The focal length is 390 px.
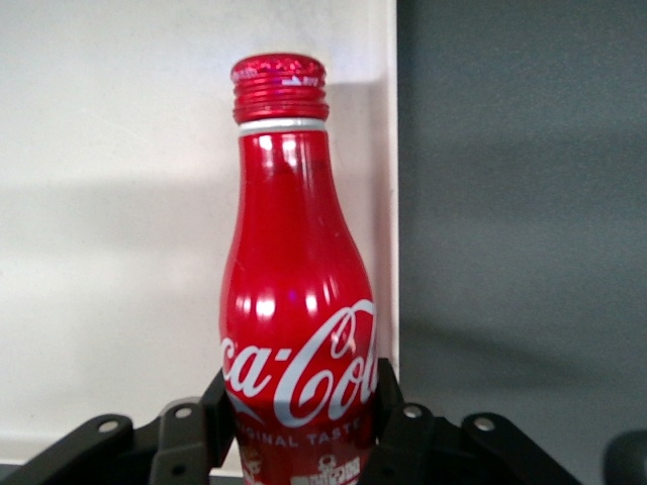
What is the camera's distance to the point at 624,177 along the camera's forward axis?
0.150 meters

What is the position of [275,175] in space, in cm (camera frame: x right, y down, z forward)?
(-1.5, -2.0, 11.2)

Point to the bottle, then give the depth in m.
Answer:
(292, 303), 0.111 m

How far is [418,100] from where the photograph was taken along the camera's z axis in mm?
157

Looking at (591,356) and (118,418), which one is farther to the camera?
(591,356)

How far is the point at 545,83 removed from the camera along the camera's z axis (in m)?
0.148

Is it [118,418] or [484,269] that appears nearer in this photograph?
[118,418]

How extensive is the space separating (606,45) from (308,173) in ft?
0.403

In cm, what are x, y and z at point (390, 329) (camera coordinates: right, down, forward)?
(2.9, 4.0, 17.8)

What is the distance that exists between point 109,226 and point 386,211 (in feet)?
0.426

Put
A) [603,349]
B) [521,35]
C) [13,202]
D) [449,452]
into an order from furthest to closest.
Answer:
[13,202]
[603,349]
[521,35]
[449,452]

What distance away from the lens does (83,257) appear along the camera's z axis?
0.189 m

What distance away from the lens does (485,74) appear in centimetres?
15.1

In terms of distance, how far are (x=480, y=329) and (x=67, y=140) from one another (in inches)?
8.12

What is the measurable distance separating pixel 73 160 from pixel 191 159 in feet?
0.191

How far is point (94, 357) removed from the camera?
0.655 feet

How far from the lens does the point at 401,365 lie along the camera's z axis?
0.184 m

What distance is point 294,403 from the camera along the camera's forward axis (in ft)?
0.379
